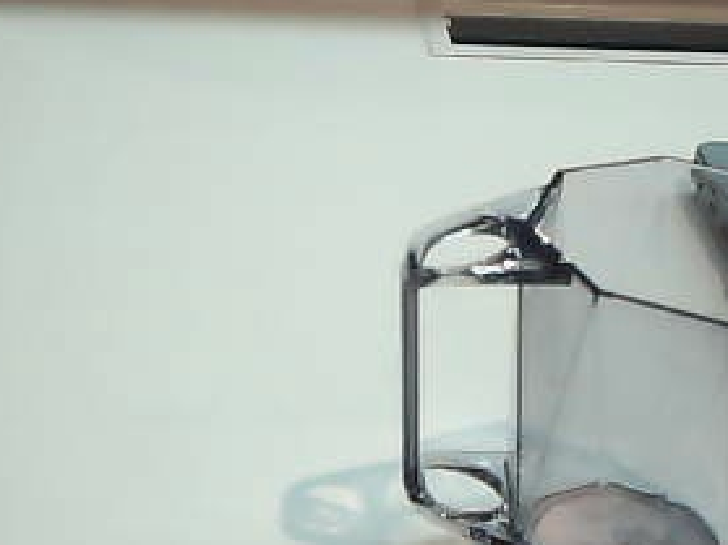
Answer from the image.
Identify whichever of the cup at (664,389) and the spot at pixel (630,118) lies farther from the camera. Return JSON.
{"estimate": "spot at pixel (630,118)"}
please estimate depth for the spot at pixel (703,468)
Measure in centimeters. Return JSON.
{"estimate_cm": 27.0}
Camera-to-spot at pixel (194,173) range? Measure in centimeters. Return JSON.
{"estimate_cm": 51.2}
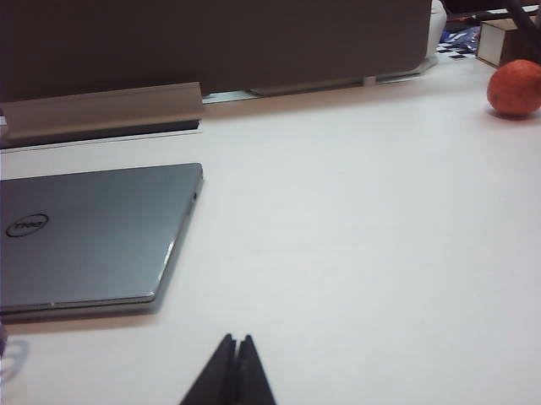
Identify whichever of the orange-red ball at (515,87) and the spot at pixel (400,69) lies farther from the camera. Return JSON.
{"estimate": "spot at pixel (400,69)"}
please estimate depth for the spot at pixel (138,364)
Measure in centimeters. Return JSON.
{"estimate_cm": 26.3}
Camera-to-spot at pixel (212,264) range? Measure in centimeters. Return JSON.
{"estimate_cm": 34.5}
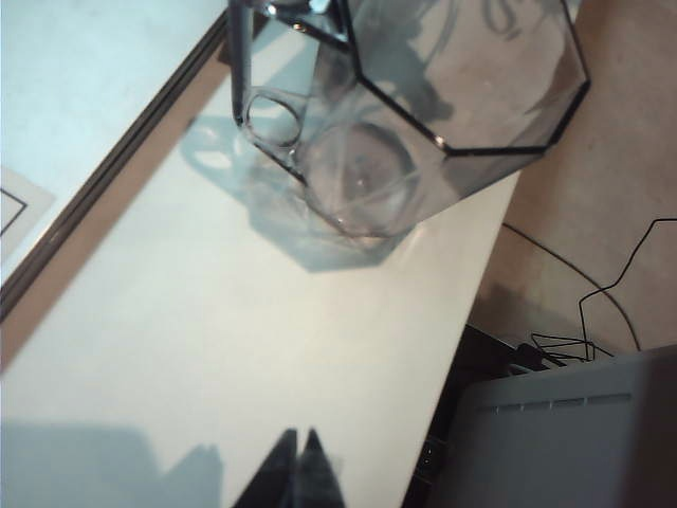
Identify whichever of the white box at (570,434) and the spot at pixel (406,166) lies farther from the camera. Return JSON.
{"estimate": "white box at (570,434)"}
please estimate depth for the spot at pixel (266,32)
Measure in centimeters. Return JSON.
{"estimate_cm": 23.9}
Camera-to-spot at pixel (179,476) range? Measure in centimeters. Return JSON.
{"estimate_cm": 18.1}
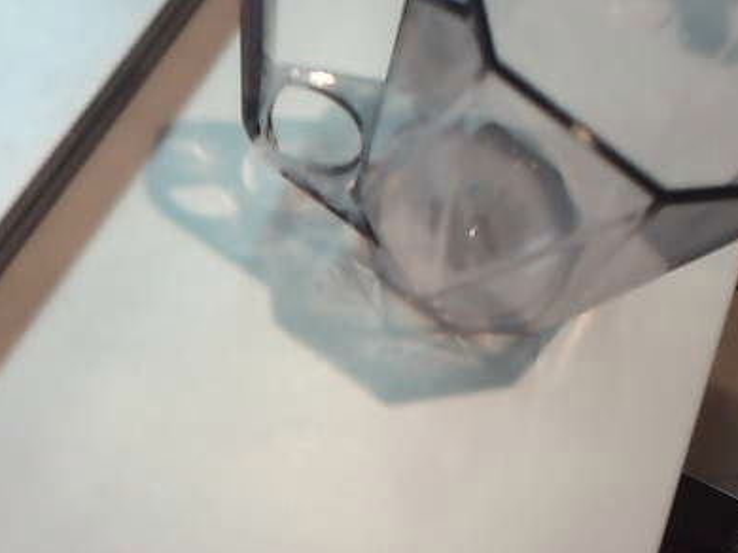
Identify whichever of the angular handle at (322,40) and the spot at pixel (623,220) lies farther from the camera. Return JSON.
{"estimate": "angular handle at (322,40)"}
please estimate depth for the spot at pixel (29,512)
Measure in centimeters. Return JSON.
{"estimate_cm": 18.4}
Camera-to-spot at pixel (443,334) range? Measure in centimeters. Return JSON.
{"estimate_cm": 21.5}
